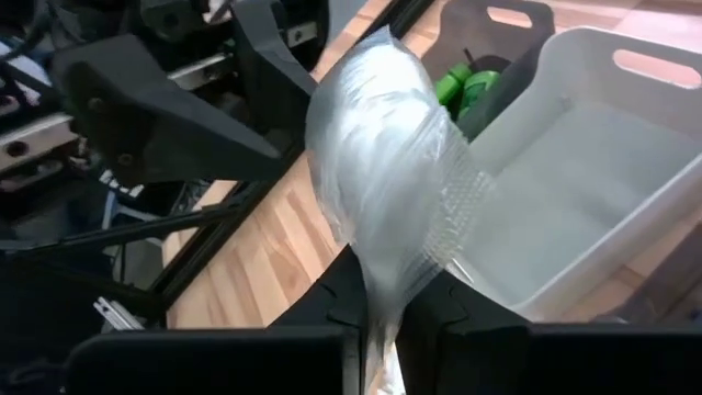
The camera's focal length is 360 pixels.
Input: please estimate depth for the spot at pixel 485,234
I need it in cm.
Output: roughly 32.1 cm
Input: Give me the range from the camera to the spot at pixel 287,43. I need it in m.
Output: roughly 0.193 m
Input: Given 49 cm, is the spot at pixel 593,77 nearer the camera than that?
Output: yes
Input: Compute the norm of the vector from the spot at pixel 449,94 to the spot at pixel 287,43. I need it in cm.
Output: roughly 25.1 cm
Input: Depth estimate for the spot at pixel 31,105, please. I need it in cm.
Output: roughly 13.3 cm
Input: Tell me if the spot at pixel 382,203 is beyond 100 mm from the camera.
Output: no
